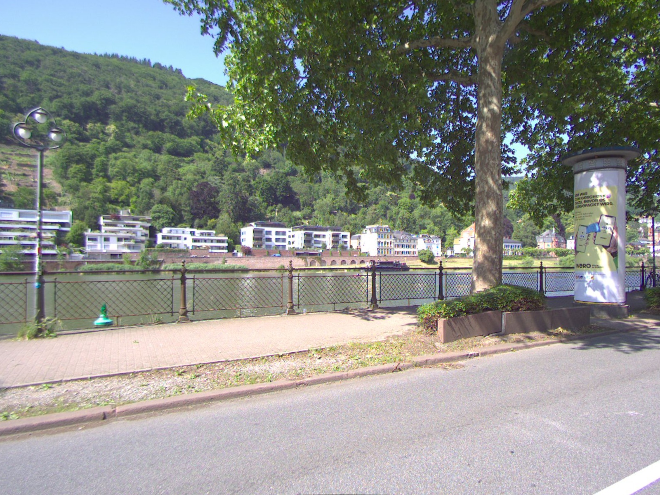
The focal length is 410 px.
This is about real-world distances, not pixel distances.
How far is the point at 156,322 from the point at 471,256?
6915 mm

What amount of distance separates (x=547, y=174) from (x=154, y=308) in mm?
16954

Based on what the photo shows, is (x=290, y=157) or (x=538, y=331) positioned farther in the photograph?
(x=290, y=157)

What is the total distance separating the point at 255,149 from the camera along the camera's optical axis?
25.6 feet

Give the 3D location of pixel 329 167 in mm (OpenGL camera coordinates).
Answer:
(6, 1719, -9108)

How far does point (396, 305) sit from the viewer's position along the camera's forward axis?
37.4 ft

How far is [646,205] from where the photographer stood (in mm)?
17983

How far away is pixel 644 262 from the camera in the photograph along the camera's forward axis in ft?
61.2

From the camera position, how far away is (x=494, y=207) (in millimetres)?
8747

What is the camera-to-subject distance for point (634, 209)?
20.6m

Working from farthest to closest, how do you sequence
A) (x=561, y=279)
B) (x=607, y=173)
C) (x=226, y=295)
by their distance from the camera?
(x=561, y=279) > (x=607, y=173) > (x=226, y=295)

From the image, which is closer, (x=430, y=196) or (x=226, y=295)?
(x=226, y=295)

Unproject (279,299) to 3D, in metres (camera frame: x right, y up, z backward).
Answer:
(-1.23, -1.21, -9.94)

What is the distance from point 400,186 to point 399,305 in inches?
310

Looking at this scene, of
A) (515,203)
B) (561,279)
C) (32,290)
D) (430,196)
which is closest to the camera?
(32,290)

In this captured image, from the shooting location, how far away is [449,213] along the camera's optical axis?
1672cm

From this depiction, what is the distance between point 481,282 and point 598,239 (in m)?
4.30

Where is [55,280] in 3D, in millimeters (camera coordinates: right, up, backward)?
(-5113, -586, -7801)

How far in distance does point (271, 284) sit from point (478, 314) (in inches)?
191

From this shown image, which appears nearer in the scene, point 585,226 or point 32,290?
point 32,290

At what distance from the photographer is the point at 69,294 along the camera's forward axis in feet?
26.2

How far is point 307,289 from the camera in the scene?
33.6 feet

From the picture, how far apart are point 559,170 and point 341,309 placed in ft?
45.0
